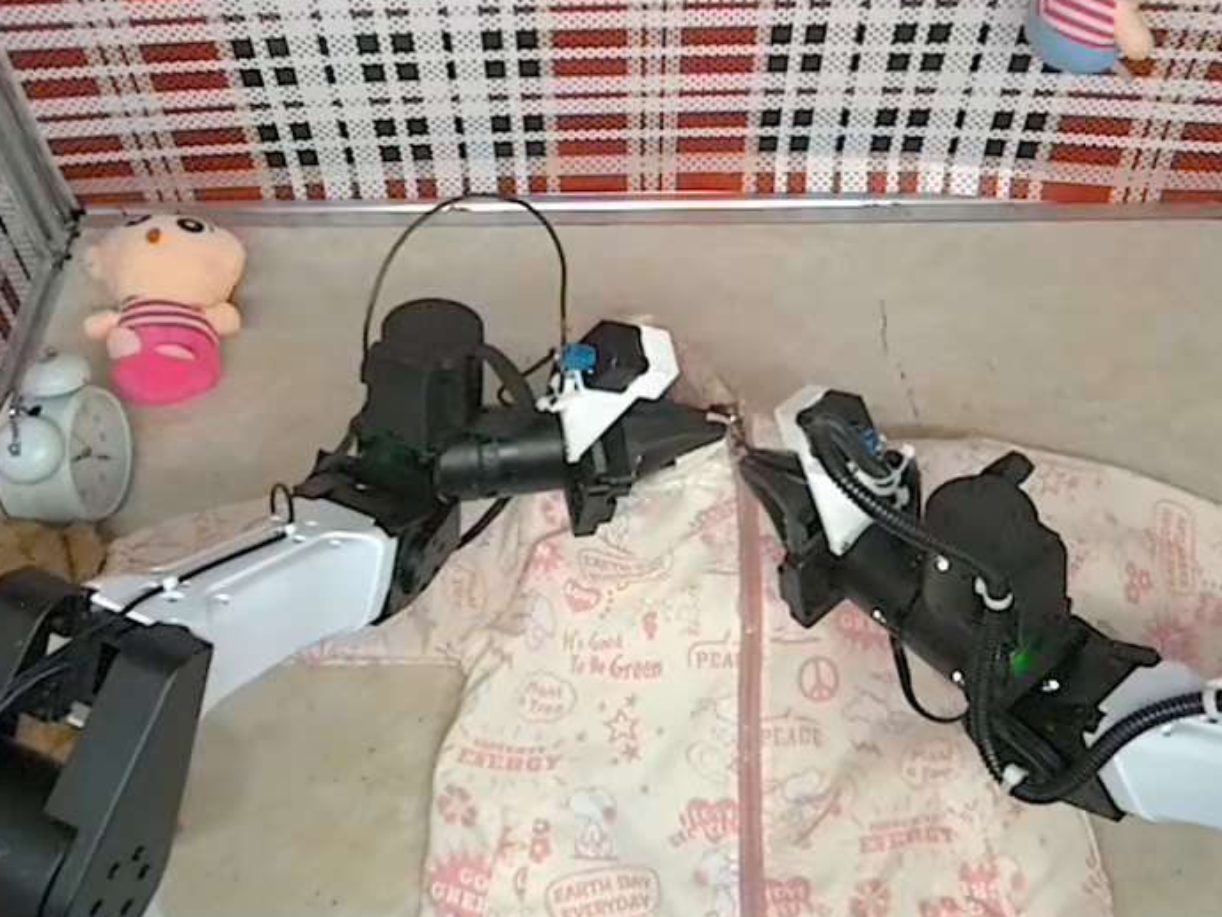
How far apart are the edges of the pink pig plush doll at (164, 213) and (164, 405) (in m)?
0.167
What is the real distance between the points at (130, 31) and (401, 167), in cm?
27.5
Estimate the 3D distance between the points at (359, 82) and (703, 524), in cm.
56.1
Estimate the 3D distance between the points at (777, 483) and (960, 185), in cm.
59.1
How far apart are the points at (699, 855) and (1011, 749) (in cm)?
28.8
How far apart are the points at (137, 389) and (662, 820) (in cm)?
53.9
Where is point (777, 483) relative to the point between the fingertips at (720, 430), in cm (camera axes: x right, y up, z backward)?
3.2, -3.0, 2.5
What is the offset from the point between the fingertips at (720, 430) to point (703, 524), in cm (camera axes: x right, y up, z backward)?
-0.7, -6.8, -6.3
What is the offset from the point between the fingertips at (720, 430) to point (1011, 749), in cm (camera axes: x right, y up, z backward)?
13.2, -14.7, 16.6
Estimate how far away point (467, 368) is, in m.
0.709
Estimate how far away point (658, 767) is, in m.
0.898
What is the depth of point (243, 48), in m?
1.142
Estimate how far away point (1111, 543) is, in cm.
92.7
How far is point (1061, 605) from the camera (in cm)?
66.9
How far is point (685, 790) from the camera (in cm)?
88.5
